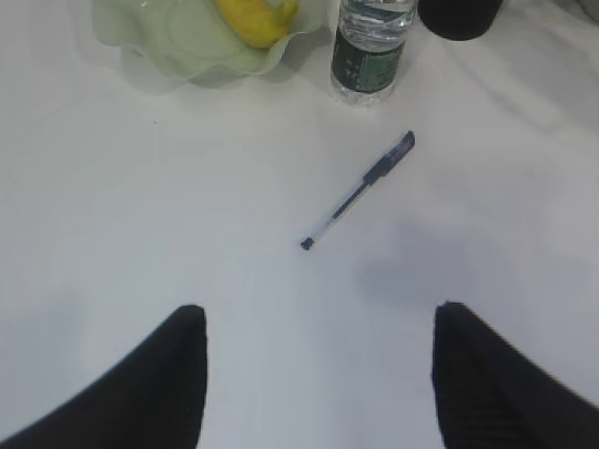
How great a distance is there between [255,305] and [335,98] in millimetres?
211

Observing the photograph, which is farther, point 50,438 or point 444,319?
point 444,319

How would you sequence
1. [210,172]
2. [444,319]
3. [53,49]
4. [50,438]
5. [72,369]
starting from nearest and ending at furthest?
[50,438]
[444,319]
[72,369]
[210,172]
[53,49]

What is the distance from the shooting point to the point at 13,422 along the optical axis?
15.51 inches

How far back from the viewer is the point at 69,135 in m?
0.482

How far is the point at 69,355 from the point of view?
0.413 metres

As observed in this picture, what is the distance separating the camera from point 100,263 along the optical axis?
44.0 cm

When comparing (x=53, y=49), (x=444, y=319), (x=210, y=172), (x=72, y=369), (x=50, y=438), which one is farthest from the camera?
(x=53, y=49)

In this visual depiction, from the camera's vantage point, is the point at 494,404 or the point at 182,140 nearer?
the point at 494,404

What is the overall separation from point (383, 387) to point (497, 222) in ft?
0.572

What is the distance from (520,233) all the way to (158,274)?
305 mm

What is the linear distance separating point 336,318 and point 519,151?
0.234 meters

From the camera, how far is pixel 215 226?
1.496 feet

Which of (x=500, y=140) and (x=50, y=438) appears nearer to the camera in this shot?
(x=50, y=438)

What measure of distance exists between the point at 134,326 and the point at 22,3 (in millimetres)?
347

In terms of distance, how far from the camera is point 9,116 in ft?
1.594

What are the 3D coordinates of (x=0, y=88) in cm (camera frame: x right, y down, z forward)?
(-26.9, -12.3, 49.7)

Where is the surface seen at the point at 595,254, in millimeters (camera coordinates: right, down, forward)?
(251, 25, 464)

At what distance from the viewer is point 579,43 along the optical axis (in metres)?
0.554

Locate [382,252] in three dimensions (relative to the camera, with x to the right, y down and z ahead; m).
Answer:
(0.069, 0.023, 0.455)

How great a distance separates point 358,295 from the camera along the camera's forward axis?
440mm

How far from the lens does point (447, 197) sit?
0.478 m

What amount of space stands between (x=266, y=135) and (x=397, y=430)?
0.266 meters
